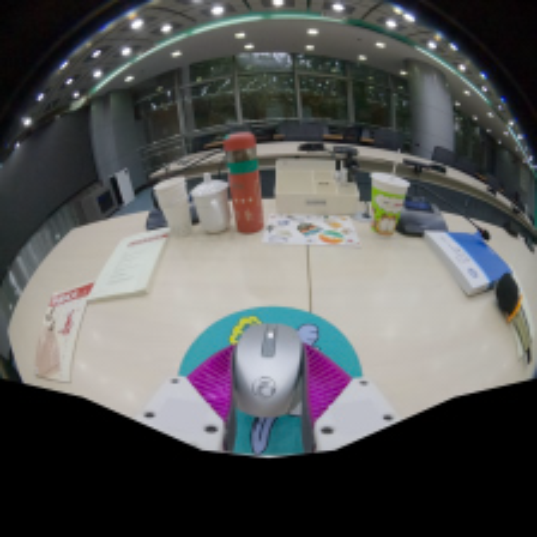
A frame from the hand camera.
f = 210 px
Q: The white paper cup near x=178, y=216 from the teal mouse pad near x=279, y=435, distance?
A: Approx. 0.484 metres.
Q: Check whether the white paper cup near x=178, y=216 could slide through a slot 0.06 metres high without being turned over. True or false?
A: False.
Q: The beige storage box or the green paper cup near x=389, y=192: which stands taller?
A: The green paper cup.
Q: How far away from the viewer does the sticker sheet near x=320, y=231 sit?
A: Approx. 0.464 metres.
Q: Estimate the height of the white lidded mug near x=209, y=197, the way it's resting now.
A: Approx. 0.112 metres.
